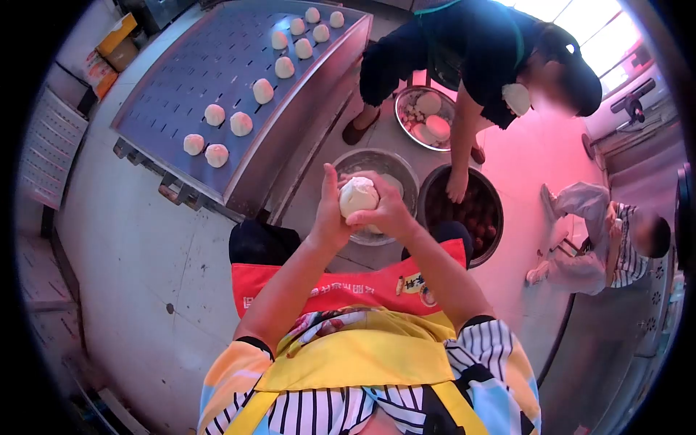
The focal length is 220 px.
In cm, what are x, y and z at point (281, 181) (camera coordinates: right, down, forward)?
(-23.9, -12.6, 70.0)

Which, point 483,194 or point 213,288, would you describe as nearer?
point 213,288

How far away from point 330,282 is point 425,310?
0.794 feet

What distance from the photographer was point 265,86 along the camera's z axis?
0.539 metres

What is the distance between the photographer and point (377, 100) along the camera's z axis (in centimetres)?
72.6

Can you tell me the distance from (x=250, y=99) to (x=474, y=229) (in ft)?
3.282

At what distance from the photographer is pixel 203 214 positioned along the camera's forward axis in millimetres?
811

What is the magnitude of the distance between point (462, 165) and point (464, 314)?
59.4cm

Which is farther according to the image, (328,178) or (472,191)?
(472,191)

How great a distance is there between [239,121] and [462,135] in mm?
697

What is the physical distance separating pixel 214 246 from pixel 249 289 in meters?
0.508

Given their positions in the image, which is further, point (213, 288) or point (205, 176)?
point (213, 288)

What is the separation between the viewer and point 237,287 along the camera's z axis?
1.401 feet

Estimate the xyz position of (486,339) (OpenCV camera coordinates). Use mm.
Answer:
(196, 178, 255)

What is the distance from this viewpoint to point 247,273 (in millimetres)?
434

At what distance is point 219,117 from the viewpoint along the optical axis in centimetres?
53.6

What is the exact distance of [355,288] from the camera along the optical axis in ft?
1.781

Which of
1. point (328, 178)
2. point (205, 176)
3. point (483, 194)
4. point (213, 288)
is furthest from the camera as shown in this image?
point (483, 194)

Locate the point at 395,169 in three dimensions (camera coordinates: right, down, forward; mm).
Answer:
(172, -210, 910)

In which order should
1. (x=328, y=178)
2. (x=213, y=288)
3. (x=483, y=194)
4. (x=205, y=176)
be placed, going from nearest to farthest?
(x=328, y=178)
(x=205, y=176)
(x=213, y=288)
(x=483, y=194)

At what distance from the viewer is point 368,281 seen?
21.96 inches

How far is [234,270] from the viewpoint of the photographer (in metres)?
0.433

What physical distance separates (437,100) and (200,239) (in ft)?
4.321
